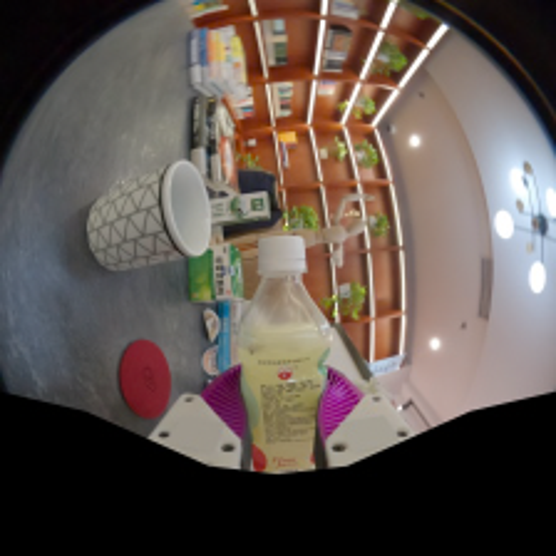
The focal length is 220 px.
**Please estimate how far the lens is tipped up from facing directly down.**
86°

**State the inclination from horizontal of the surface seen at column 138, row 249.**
89°

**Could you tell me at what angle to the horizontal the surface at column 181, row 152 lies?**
0°

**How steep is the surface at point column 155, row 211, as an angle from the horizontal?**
89°

